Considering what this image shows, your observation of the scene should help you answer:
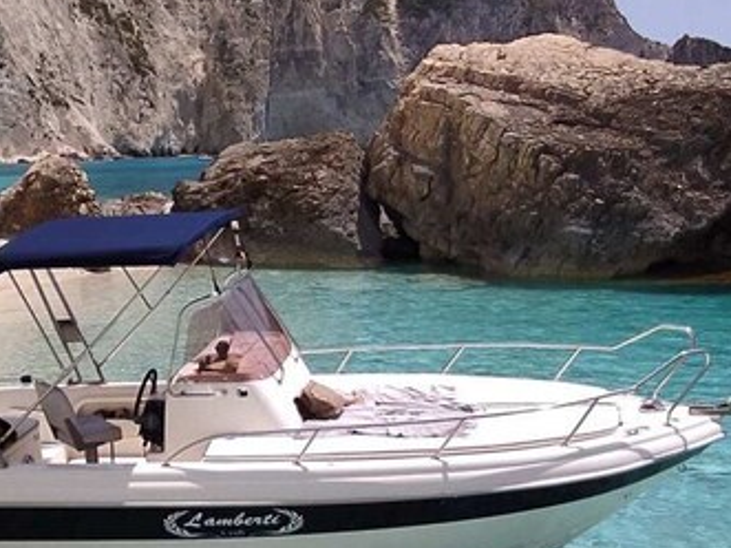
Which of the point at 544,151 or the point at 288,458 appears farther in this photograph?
the point at 544,151

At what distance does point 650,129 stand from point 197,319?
1754cm

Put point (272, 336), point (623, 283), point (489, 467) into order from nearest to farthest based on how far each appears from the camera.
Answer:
point (489, 467), point (272, 336), point (623, 283)

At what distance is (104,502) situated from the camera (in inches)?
281

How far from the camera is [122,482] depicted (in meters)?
7.15

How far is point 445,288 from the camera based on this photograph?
23.0 m

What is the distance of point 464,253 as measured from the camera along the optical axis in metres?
25.2

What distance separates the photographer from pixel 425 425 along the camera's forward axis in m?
7.92

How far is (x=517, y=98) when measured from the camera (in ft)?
81.2

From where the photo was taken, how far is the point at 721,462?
11.5 metres

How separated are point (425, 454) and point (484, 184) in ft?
58.5

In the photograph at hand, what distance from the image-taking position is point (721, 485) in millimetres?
10774

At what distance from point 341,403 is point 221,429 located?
993mm

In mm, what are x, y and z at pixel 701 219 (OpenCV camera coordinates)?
(6199, -1003, 24202)

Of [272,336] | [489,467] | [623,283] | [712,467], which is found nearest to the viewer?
[489,467]

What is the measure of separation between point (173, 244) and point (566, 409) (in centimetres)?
274

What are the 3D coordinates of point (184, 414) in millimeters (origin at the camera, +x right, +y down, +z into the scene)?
(-1109, 858, 7687)

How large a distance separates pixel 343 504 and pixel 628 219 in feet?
58.4

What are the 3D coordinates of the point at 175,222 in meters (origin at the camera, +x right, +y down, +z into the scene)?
(-1.23, -0.34, 8.16)

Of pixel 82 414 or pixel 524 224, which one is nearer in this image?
pixel 82 414

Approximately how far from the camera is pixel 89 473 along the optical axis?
23.6 ft

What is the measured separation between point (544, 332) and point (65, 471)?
480 inches

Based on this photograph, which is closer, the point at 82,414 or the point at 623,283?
the point at 82,414
